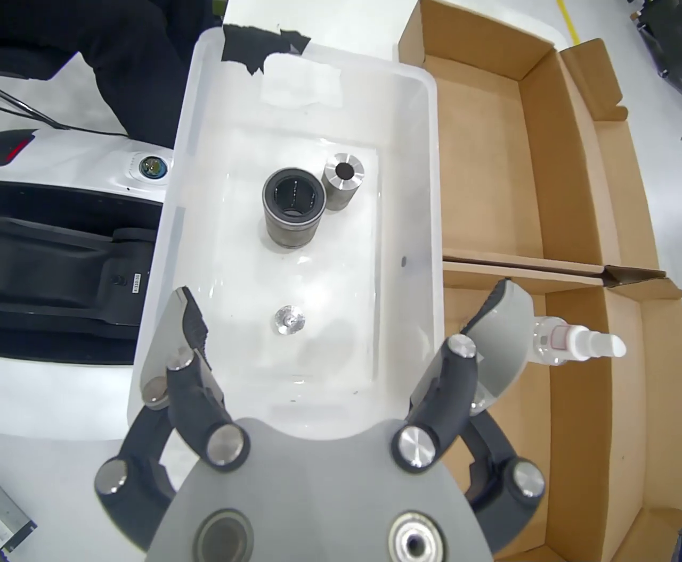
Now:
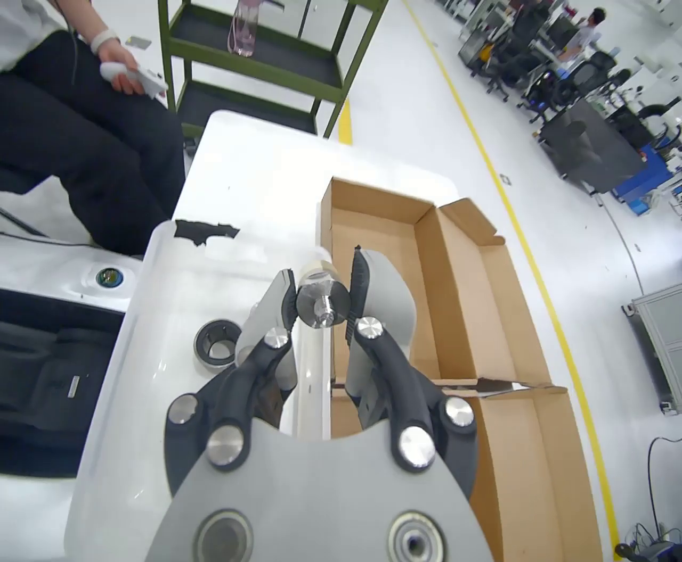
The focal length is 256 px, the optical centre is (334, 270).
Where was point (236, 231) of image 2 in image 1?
[306, 41]
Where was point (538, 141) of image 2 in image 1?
[637, 25]
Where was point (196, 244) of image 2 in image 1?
[250, 71]
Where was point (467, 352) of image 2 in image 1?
[593, 236]
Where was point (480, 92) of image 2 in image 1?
out of view
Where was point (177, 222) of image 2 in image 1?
[225, 30]
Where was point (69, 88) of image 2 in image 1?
out of view
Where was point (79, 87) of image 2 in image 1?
out of view
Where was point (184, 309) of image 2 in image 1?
[241, 174]
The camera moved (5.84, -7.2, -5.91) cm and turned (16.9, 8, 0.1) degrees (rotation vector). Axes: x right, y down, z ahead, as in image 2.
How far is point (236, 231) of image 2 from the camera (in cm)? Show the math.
Match in image 1: (306, 41)
Lens distortion: too large to triangulate
Estimated depth ≈ 28.8 cm
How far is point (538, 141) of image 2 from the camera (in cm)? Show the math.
Match in image 1: (637, 25)
Lens distortion: too large to triangulate
Estimated depth ≈ 286.3 cm
